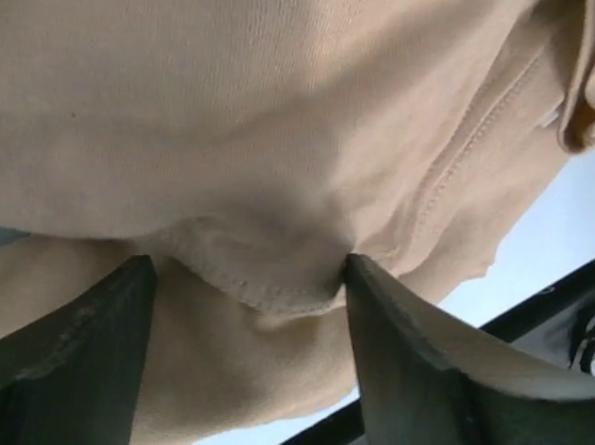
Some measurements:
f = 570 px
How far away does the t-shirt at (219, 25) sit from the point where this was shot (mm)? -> 103 mm
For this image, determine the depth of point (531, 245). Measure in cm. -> 31.2 cm
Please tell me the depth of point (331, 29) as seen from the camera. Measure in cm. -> 11.0 cm
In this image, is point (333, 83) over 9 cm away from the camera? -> yes
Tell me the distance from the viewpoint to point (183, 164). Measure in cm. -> 12.1 cm
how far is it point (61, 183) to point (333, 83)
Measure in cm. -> 6.2 cm
